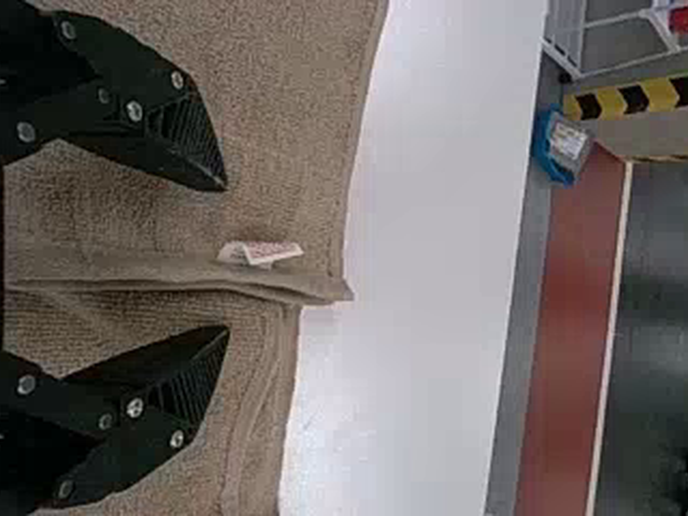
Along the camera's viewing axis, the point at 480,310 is 36.4 cm out.
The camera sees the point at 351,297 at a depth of 26.5 cm.
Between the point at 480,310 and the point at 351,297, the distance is 14.5 cm.
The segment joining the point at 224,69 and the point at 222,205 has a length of 6.1 cm.
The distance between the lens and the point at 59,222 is 19.0 cm.
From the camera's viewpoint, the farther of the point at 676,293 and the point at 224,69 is the point at 676,293.
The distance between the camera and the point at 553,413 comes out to 216.6 cm.
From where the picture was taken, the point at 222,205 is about 22.6 cm away.
